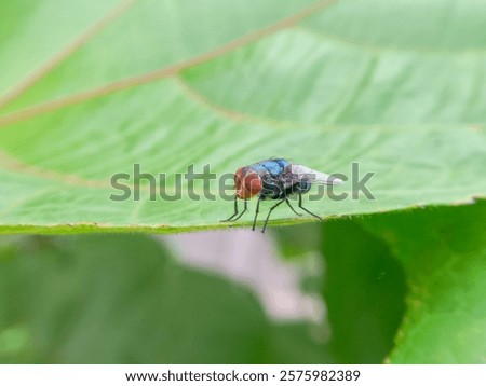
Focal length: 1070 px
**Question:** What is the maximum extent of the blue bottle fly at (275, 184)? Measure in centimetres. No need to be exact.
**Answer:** 1

